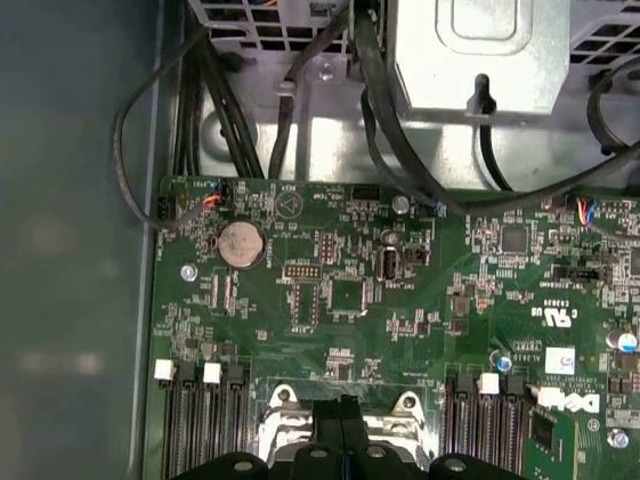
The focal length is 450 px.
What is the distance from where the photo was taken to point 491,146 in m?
0.208

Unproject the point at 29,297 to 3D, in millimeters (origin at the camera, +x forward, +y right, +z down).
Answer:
(123, -80, 16)

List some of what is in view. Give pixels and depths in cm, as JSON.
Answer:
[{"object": "green motherboard", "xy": [405, 310], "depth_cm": 20.4}, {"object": "coin battery", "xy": [240, 244], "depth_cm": 20.0}]

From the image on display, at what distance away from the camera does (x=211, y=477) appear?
98 mm

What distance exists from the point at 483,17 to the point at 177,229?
149mm

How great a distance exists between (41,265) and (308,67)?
0.148m

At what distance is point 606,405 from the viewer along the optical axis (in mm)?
202

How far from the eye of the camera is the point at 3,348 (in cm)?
11.3

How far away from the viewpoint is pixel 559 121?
0.220m

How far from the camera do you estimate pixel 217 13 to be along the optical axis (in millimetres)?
180

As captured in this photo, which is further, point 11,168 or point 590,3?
point 590,3

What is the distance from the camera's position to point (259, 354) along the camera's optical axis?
0.204m

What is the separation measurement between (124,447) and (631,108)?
281 mm

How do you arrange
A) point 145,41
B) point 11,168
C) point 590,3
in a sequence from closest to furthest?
point 11,168 < point 590,3 < point 145,41

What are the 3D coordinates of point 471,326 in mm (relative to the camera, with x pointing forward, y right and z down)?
(204, 68, 39)

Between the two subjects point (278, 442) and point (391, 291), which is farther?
point (391, 291)

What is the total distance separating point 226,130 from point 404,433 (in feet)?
0.522

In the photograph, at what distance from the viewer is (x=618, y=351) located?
0.202m
